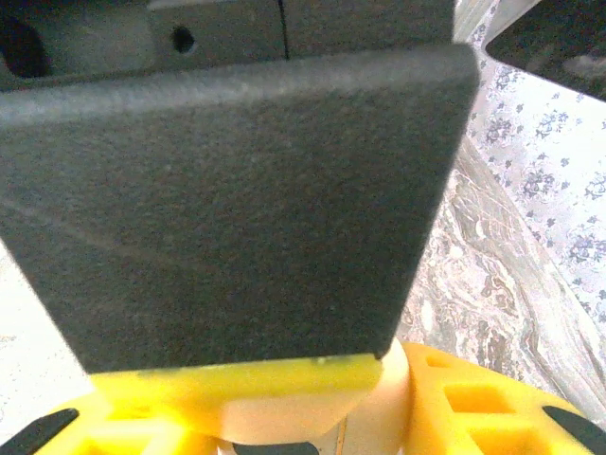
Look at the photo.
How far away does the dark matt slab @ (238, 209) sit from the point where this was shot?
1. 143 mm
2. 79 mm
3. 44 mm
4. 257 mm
3
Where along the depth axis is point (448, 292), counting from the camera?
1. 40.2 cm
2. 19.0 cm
1
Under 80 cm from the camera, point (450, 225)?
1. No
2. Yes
2
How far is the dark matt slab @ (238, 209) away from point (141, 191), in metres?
0.011 m
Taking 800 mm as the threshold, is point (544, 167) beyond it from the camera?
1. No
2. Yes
1
